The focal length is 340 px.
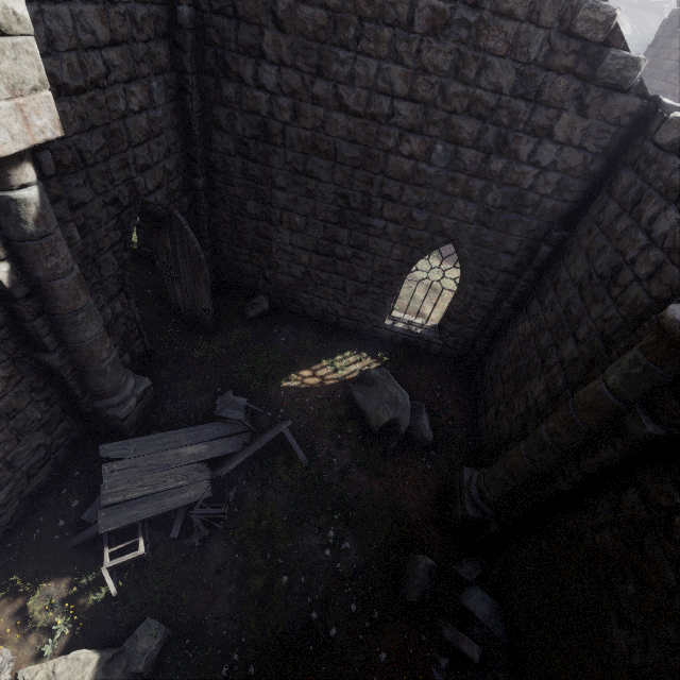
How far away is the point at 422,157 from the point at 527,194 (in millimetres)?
2392

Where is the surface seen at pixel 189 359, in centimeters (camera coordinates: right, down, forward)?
(-394, 52, 891)

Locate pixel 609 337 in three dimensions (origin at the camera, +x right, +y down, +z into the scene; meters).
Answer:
(4.34, -0.04, 5.48)

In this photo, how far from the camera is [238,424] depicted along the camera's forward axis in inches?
303

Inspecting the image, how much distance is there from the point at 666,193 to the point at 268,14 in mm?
7293

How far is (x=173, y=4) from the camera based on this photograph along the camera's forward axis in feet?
19.9

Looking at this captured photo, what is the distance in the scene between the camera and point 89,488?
258 inches

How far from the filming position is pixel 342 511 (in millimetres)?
7051

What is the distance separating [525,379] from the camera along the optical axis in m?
7.54

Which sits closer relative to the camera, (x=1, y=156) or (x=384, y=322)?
(x=1, y=156)

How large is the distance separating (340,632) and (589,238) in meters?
8.60

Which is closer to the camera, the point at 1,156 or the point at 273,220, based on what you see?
the point at 1,156

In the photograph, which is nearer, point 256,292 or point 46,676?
point 46,676

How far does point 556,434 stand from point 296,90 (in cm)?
778

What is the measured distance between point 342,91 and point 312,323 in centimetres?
601

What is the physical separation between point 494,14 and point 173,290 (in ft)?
28.9

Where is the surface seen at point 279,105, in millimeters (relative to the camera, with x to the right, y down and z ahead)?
(-1237, -4829, 7008)

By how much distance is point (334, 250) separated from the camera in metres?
9.02

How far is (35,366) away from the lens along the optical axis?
18.0ft

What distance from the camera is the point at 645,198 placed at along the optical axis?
18.3 feet

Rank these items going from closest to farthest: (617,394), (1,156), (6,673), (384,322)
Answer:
(1,156) → (617,394) → (6,673) → (384,322)

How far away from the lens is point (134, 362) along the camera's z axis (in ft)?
26.6

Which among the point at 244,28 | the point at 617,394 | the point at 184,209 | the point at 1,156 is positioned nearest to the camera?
the point at 1,156
